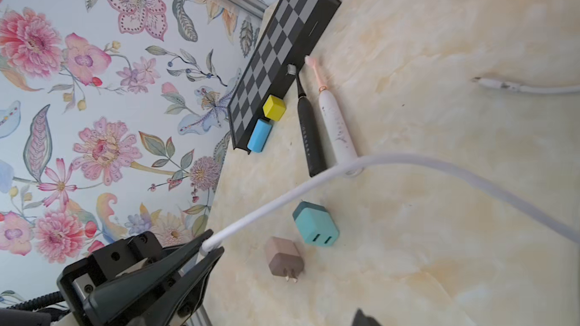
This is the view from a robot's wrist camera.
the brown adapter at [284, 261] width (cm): 5
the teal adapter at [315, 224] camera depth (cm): 33
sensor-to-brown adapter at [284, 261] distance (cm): 37
